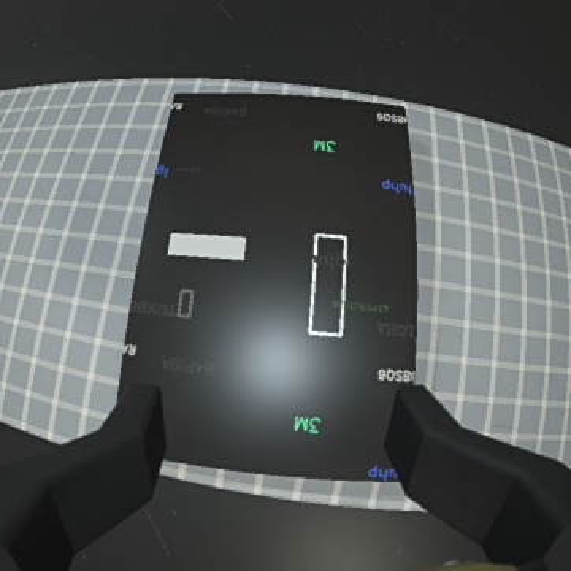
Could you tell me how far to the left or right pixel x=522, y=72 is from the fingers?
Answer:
right 20.3 cm
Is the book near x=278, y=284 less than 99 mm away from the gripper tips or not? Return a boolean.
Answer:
true
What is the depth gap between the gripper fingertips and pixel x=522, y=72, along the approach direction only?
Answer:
16.8 cm
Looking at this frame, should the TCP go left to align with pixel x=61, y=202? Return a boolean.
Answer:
true
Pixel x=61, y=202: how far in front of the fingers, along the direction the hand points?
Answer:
13.4 cm
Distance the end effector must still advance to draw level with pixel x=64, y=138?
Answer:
15.9 cm
